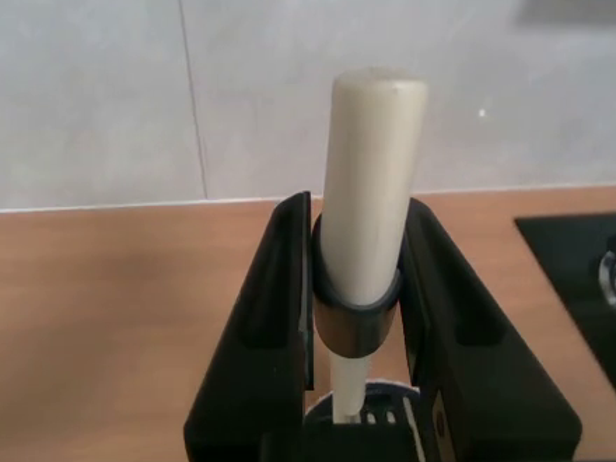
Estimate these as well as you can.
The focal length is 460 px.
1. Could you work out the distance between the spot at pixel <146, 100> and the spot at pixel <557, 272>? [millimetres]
611 millimetres
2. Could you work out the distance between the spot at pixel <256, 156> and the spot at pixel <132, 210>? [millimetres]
221 millimetres
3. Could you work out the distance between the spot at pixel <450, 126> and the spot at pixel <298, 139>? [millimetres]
228 millimetres
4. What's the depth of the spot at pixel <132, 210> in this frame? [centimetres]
73.1 centimetres
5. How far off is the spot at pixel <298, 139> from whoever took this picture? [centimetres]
67.7 centimetres
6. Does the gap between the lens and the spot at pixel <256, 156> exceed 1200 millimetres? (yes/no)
no
